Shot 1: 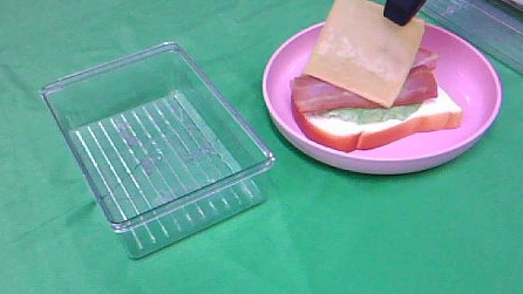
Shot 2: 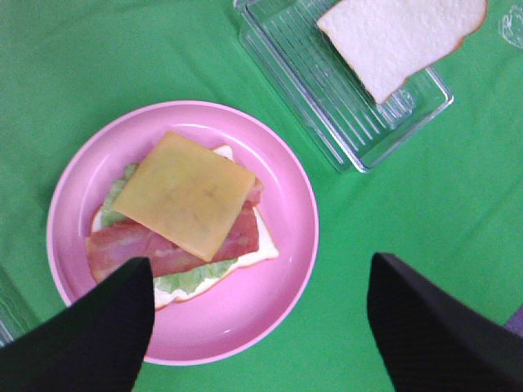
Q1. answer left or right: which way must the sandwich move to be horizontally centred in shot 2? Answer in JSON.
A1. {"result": "right"}

